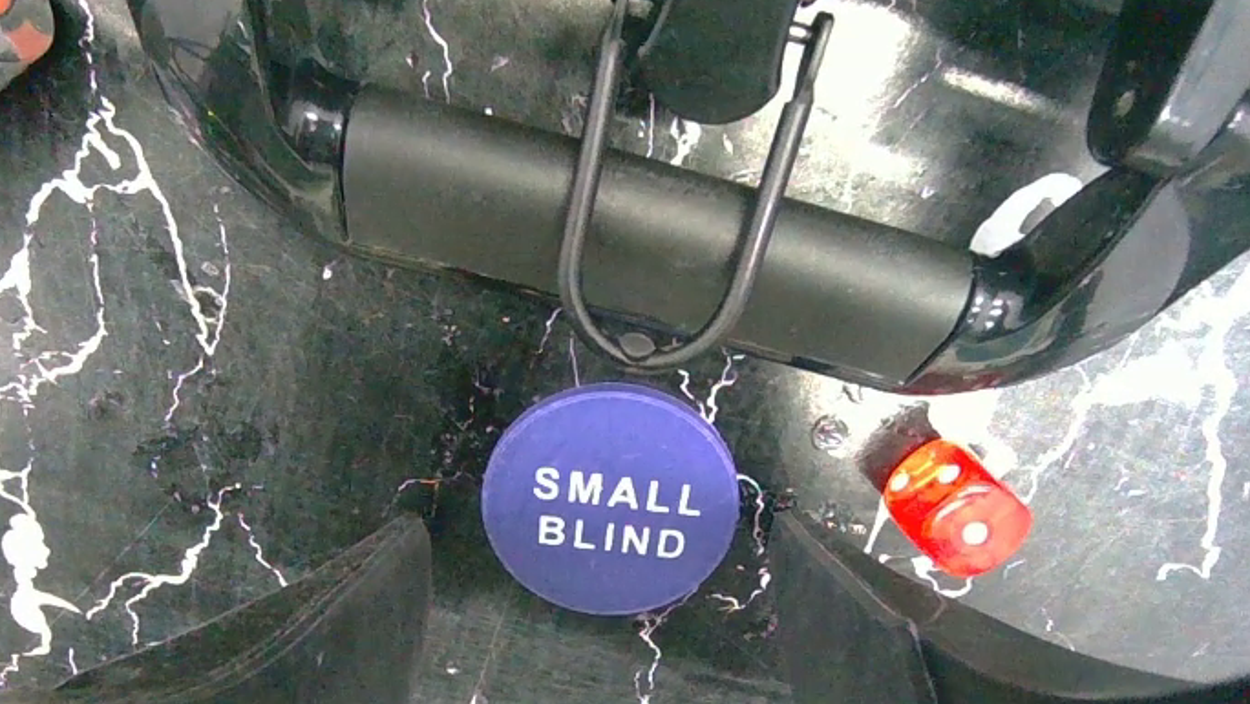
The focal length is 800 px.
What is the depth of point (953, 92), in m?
0.120
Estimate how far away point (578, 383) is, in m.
0.140
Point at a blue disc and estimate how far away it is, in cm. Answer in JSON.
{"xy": [607, 487], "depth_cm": 14.0}
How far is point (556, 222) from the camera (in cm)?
10.6
